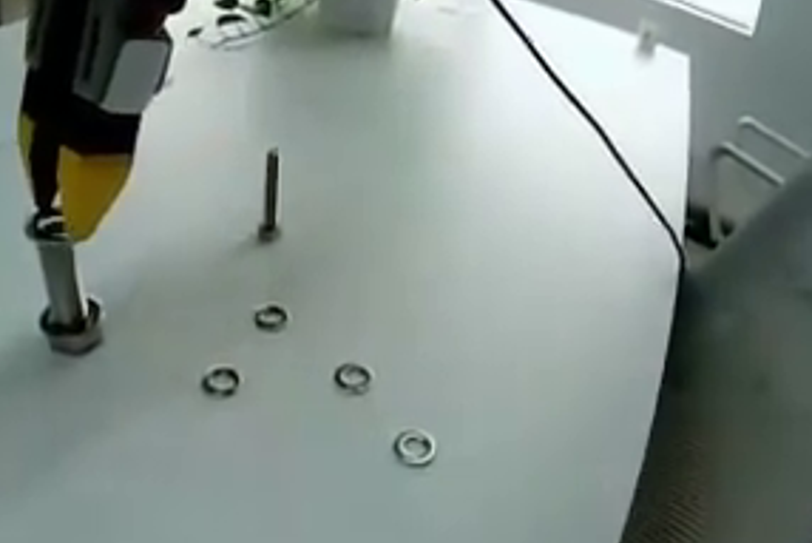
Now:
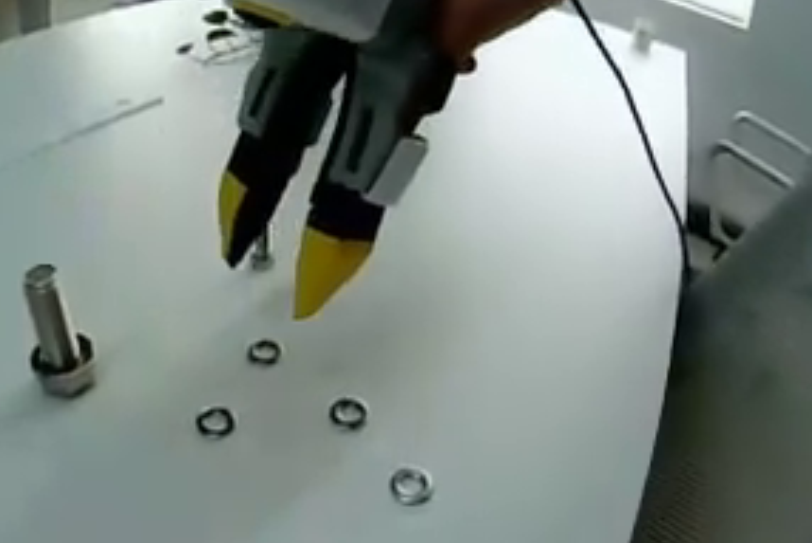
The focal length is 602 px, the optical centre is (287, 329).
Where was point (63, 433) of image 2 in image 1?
[70, 391]
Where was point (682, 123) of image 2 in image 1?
[684, 125]
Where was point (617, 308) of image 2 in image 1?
[618, 291]
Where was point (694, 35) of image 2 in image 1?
[698, 40]
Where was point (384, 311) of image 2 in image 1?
[390, 284]
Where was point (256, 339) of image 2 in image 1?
[263, 305]
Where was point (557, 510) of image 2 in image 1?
[560, 478]
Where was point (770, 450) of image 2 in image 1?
[769, 429]
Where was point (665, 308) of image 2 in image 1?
[666, 293]
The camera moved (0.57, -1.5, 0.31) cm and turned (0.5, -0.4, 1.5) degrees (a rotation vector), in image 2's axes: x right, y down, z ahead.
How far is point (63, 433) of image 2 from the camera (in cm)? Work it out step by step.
Same point in image 1: (70, 391)
Lens distortion: too large to triangulate
Depth ≈ 27.3 cm
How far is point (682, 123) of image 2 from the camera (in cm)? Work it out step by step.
Same point in image 1: (684, 125)
Lens distortion: too large to triangulate
Depth ≈ 75.6 cm
